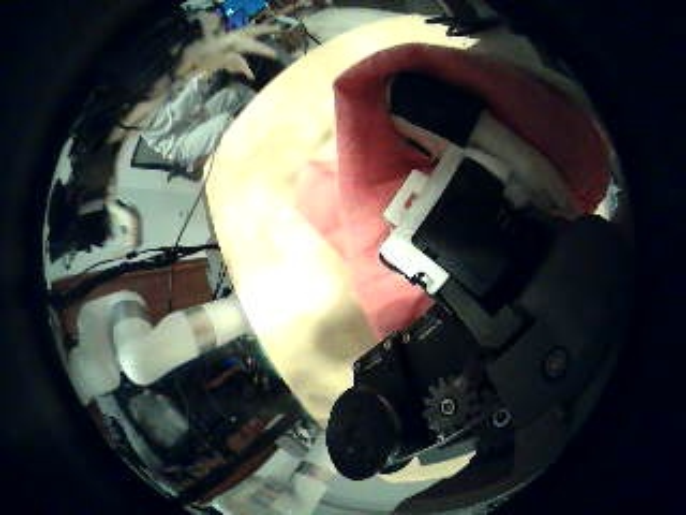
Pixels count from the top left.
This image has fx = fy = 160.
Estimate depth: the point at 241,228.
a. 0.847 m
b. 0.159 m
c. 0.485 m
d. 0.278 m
d
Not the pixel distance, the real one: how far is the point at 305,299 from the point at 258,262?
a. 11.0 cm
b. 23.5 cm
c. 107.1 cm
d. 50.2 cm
a
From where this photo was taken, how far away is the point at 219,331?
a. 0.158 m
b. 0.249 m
b
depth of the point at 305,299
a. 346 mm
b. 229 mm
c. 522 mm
b
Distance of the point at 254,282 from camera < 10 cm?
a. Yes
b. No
b
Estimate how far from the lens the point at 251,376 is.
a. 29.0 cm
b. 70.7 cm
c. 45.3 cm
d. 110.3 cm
c
